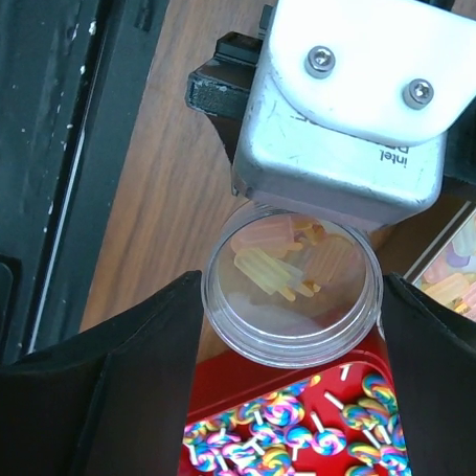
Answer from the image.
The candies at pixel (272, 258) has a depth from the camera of 17.4 centimetres.
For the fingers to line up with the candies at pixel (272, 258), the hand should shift 0.9 centimetres to the left.
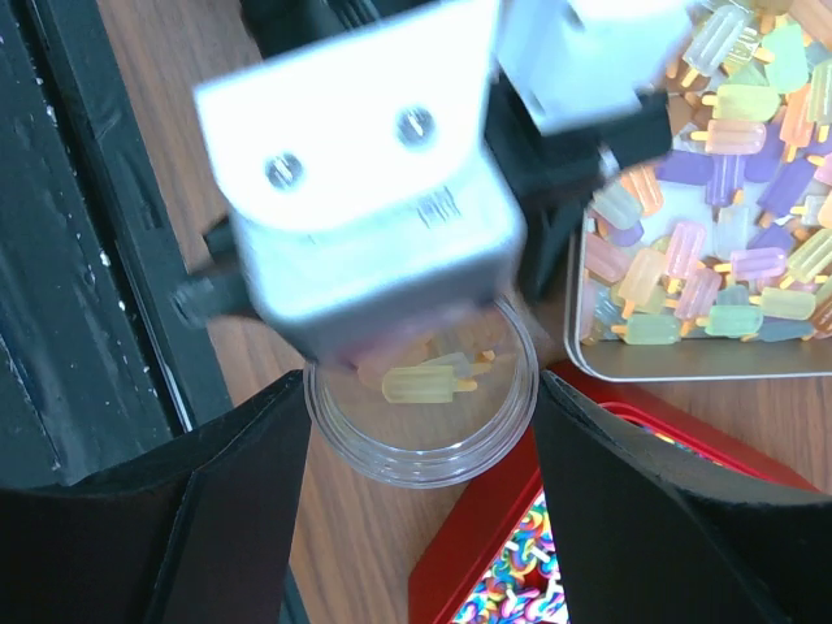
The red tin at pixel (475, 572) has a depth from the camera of 23.6 centimetres.
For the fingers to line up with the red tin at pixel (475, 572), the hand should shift 2.4 centimetres to the right.
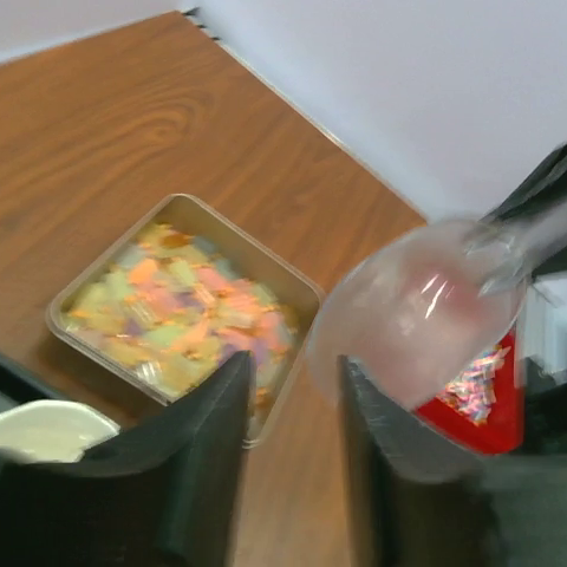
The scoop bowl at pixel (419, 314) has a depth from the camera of 19.3 centimetres.
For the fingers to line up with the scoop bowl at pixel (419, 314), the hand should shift 5.0 centimetres to the right.
